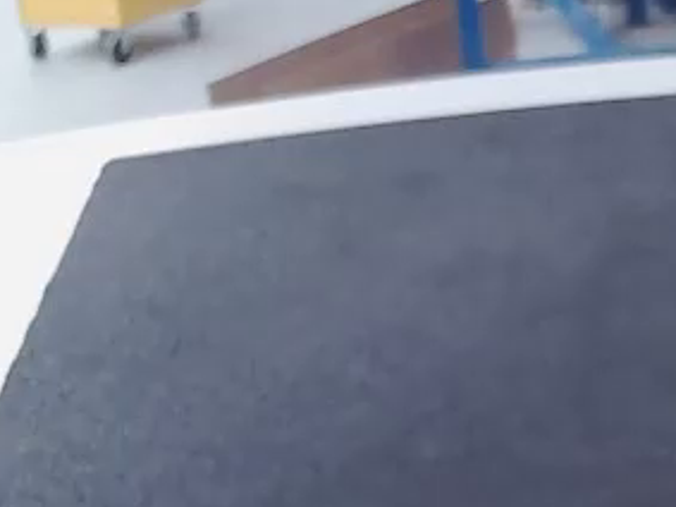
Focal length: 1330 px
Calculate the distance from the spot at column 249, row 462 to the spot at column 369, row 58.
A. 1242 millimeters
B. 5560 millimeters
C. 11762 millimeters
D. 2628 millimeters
D.
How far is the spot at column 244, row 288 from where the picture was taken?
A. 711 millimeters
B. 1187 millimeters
A.
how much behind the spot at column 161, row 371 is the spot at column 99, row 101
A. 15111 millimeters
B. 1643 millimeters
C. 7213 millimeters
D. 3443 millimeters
D.
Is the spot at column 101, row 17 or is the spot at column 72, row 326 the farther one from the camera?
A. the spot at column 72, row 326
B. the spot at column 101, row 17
B.
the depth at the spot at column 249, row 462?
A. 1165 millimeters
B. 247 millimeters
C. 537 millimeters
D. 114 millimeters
C.
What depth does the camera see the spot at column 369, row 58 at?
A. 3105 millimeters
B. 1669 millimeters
A.
